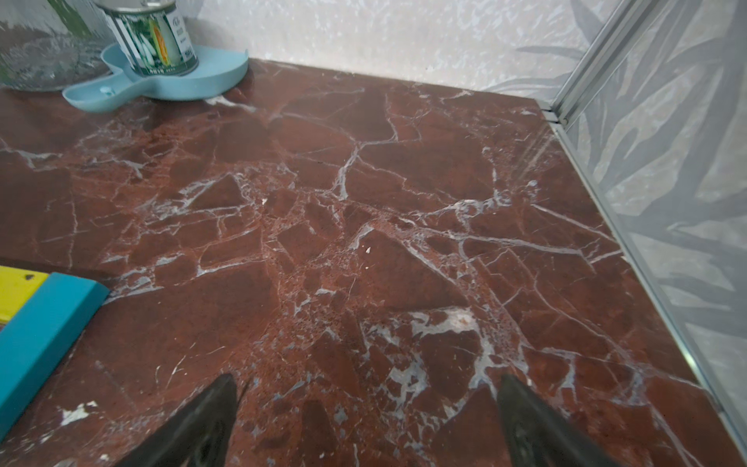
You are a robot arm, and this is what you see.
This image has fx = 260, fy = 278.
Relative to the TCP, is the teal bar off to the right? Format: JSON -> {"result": false}
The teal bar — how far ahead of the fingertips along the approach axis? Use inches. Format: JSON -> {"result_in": 2.0}
